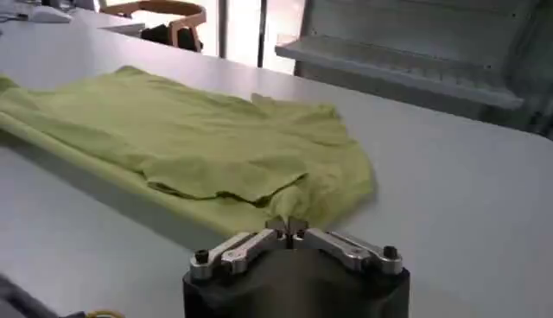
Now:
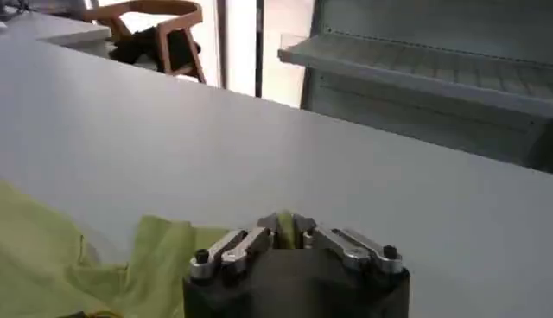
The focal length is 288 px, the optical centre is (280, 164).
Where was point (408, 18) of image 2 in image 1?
[377, 26]
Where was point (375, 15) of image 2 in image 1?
[352, 23]
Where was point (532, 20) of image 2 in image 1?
[466, 32]
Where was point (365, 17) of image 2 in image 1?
[345, 24]
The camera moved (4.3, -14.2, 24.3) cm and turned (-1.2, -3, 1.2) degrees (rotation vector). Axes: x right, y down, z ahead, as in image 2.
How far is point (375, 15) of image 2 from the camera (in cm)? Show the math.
Match in image 1: (352, 23)
Lens distortion: small
With the camera's turn undone = (352, 23) rotated by (1.2, 3, -1.2) degrees = (366, 12)
Shift in x = 366 - 375 = -9 px, too small to triangulate
Depth by eye ≈ 100.7 cm
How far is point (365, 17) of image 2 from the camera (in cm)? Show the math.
Match in image 1: (345, 24)
Lens distortion: small
With the camera's turn undone = (345, 24) rotated by (1.2, 3, -1.2) degrees = (359, 13)
Shift in x = 359 - 365 = -6 px, too small to triangulate
Depth by eye ≈ 101.3 cm
